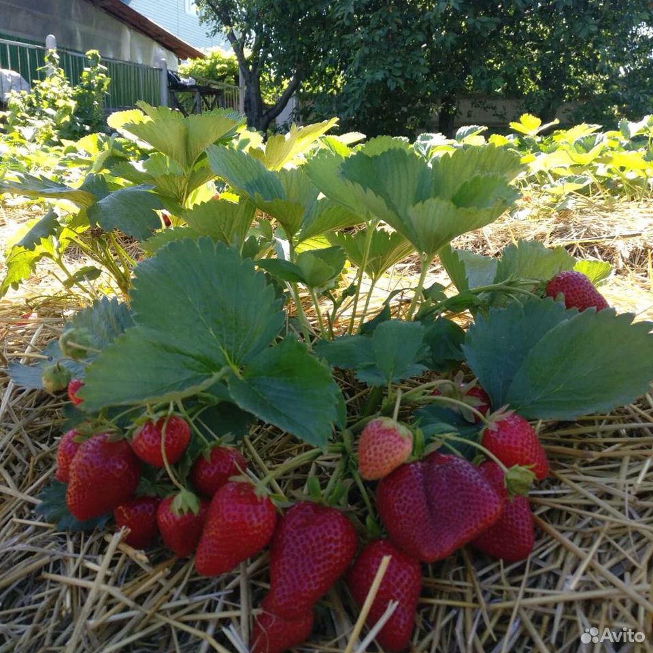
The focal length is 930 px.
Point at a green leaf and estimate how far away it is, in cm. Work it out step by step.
Location: (184, 326)
Endpoints: (84, 407), (254, 271)
Span in pixels = sqrt((254 - 84)**2 + (407 - 271)**2) = 218 px
True span ~ 9.5 cm
Distance from the camera = focal length * true span / span in pixels = 930 * 9.5 / 218 = 40.5 cm
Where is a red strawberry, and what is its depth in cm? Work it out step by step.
Location: (436, 505)
Endpoints: (379, 515), (497, 496)
Span in pixels = sqrt((497 - 379)**2 + (515 - 496)**2) = 120 px
True span ~ 4.9 cm
Distance from the camera = focal length * true span / span in pixels = 930 * 4.9 / 120 = 38.0 cm
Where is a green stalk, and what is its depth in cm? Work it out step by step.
Location: (362, 271)
Endpoints: (349, 334), (373, 220)
Span in pixels = sqrt((373 - 349)**2 + (334 - 220)**2) = 116 px
True span ~ 6.3 cm
Distance from the camera = focal length * true span / span in pixels = 930 * 6.3 / 116 = 50.5 cm
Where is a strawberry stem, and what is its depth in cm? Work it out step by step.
Location: (165, 457)
Endpoints: (170, 402), (175, 486)
Span in pixels = sqrt((175 - 170)**2 + (486 - 402)**2) = 84 px
True span ~ 3.5 cm
Distance from the camera = focal length * true span / span in pixels = 930 * 3.5 / 84 = 38.8 cm
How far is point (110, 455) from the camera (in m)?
0.40
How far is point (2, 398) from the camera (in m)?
0.54
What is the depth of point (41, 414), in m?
0.53
